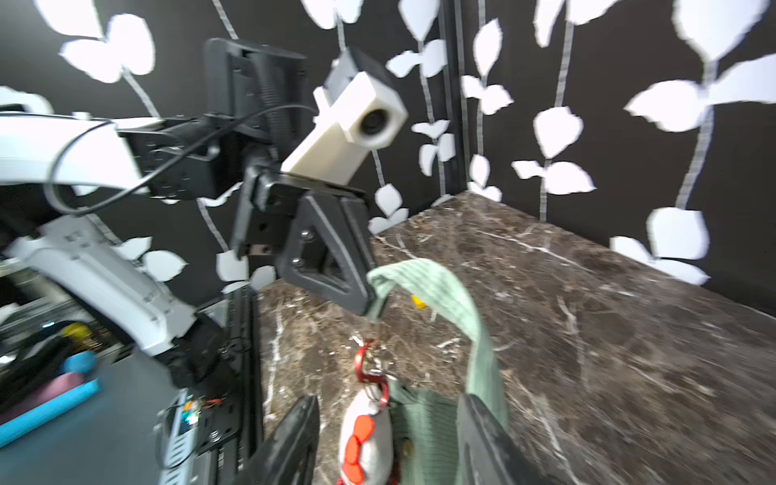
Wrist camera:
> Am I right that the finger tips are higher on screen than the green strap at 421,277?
no
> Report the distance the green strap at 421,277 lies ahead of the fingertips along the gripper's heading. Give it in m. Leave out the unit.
0.062
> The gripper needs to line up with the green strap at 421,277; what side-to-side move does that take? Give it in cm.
right 1.9
